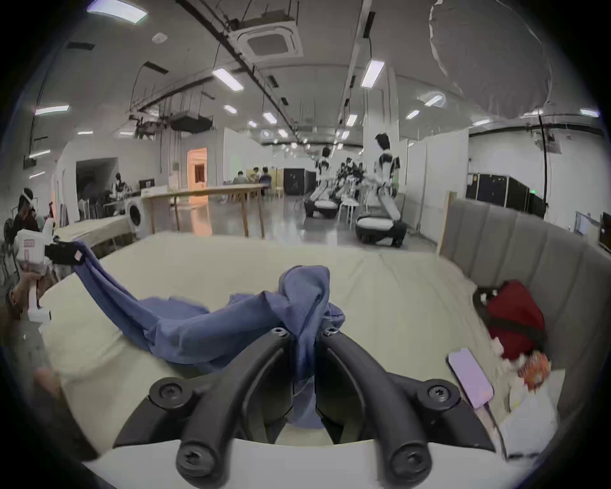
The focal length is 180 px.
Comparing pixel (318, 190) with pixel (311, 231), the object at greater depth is pixel (318, 190).
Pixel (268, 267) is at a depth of seventy-one centimetres.
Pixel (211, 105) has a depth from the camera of five hundred eighty-nine centimetres.
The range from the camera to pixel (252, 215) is four hundred thirty-five centimetres.
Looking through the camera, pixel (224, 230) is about three hundred six centimetres away.
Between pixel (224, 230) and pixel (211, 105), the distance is seven hundred twenty-seven centimetres.
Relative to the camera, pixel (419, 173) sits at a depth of two hundred seventy-three centimetres.
